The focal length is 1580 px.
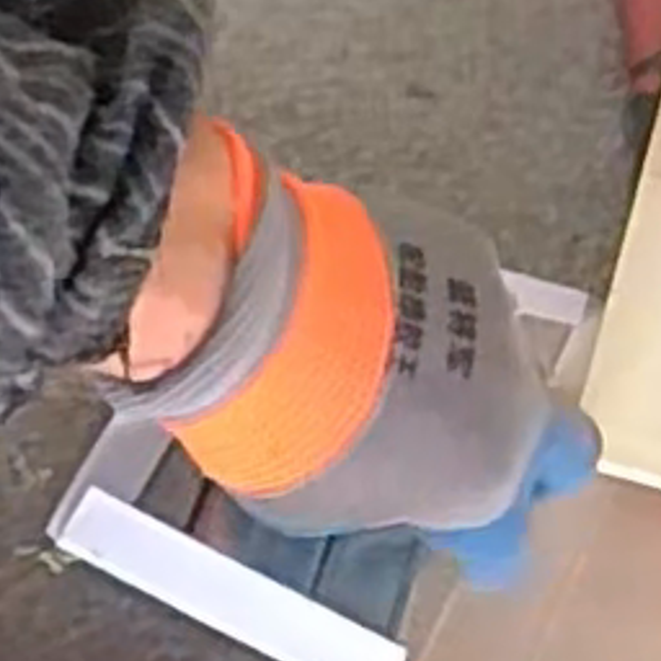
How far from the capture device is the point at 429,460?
1.312 feet

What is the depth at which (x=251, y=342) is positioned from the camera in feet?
1.24

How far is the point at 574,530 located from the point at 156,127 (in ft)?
0.72

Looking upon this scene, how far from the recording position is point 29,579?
1.713ft

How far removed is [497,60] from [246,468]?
23.2 cm

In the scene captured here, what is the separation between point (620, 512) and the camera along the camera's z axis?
0.50 meters

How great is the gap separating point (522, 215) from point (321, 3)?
0.11 m

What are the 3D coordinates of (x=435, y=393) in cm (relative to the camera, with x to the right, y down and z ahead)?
(2.7, 1.6, 40.2)

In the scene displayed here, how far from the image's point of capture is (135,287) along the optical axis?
363mm

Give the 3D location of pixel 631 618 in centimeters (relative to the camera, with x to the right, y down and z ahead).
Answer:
(9.5, 9.1, 49.2)

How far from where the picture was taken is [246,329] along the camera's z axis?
37.6cm

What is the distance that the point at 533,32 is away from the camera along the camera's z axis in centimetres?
57.6

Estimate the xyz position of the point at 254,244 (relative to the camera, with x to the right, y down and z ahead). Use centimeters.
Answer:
(-1.8, -2.1, 38.2)

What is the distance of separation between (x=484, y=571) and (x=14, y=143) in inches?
9.28

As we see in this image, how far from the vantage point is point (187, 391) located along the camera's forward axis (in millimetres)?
378

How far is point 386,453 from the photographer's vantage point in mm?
398

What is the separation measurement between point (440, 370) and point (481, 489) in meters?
0.03
